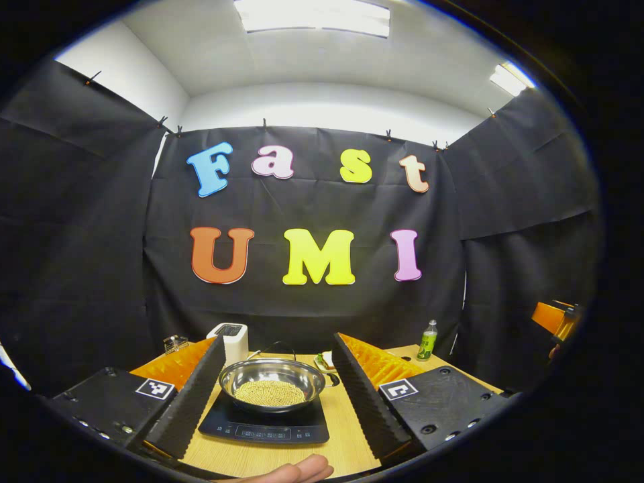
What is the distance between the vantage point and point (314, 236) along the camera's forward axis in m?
1.003

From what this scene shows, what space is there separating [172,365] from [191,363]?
0.038ft

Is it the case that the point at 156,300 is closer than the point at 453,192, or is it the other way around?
the point at 156,300

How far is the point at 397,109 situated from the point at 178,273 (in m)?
2.030

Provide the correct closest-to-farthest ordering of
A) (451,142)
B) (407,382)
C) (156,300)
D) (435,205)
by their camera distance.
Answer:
(407,382)
(156,300)
(435,205)
(451,142)

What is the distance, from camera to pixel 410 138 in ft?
4.139

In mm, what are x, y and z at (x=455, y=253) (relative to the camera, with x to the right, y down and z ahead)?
(738, 70, 1011)

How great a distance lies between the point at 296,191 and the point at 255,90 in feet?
4.977

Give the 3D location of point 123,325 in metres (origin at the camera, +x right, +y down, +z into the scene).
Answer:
(-0.815, 0.413, 0.536)

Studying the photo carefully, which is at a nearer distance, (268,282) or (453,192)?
(268,282)

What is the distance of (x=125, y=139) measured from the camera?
23.32 inches

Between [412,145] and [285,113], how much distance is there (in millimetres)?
964

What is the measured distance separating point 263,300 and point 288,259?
0.240 metres

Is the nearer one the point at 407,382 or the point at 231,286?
the point at 407,382

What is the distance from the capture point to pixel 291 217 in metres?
0.998

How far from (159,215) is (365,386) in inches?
44.40

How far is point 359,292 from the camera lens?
96.3cm

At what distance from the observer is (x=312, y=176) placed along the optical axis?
3.445 feet

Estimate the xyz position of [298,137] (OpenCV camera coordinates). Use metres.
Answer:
(-0.112, -0.680, 1.092)

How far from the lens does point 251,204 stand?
972 mm

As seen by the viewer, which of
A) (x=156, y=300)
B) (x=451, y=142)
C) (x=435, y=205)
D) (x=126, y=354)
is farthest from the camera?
(x=451, y=142)

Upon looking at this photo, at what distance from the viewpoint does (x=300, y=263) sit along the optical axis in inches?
38.08

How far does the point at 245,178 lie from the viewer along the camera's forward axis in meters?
0.986
